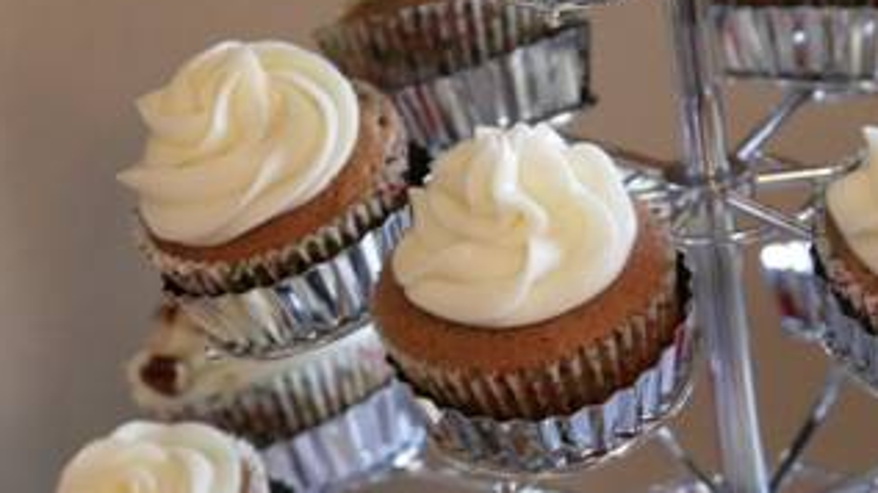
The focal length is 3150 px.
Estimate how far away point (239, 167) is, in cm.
72.9
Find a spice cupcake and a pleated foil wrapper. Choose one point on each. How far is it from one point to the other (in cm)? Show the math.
Spice cupcake: pixel (533, 303), depth: about 68.2 cm
Pleated foil wrapper: pixel (566, 430), depth: about 69.1 cm
Difference in the image plane: about 2.9 cm
Depth difference = 69.1 - 68.2 = 0.9 cm
Distance = sqrt(difference in the image plane^2 + depth difference^2) = sqrt(2.9^2 + 0.9^2) = 3.0 cm
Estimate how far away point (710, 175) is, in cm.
75.0
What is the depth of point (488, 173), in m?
0.688
